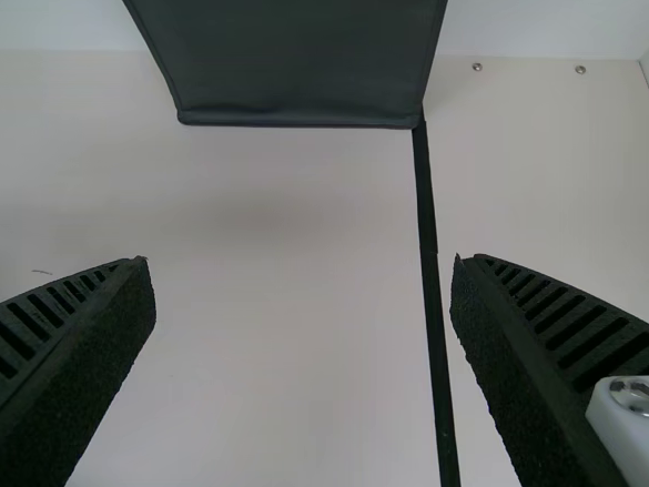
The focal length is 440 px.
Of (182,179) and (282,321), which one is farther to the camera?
(182,179)

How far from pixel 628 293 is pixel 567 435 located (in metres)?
0.48

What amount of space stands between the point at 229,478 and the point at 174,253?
0.23 m

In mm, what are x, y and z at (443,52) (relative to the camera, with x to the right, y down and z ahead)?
(161, -259, 583)

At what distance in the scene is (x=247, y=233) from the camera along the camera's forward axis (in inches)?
18.86

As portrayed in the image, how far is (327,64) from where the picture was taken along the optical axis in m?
0.46

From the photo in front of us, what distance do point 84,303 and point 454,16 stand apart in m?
0.57

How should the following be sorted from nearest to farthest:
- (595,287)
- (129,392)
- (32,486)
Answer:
(32,486)
(129,392)
(595,287)

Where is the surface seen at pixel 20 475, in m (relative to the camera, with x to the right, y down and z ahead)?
(-0.046, 0.035, 0.067)

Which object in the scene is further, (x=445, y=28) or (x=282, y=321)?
(x=445, y=28)

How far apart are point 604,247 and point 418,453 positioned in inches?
11.77

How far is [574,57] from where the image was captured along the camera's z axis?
579 millimetres

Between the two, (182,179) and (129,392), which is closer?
(129,392)

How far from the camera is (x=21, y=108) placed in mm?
551

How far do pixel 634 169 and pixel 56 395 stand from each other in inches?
24.16

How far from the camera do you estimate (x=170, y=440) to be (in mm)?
395

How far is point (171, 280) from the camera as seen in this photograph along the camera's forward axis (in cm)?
45.7

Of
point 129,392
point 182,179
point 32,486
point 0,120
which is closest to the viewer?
point 32,486

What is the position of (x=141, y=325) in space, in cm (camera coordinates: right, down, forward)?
(-4.5, 2.0, 10.8)

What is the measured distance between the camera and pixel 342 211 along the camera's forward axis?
0.49m

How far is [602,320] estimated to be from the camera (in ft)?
0.26

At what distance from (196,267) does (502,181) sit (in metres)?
0.36

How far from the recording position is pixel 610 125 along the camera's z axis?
1.757ft
